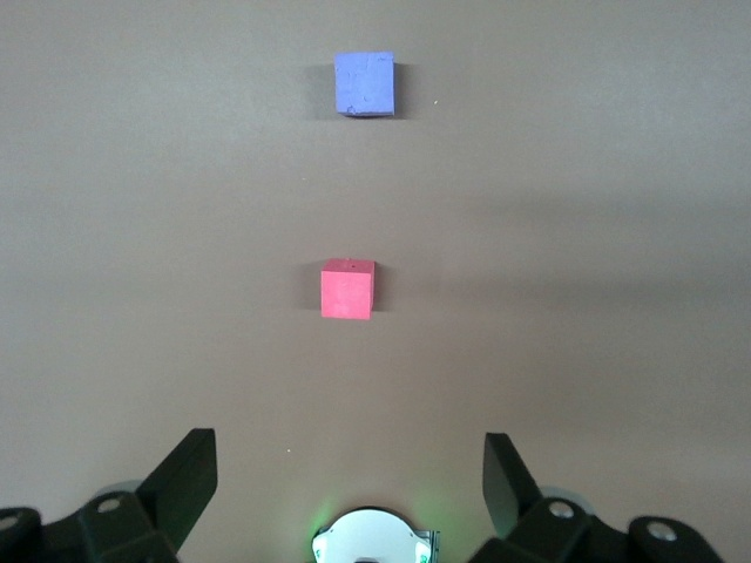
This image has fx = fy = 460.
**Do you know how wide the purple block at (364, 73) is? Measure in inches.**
2.4 inches

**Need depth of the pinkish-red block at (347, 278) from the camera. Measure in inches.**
21.3 inches

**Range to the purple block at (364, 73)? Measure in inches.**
18.6 inches

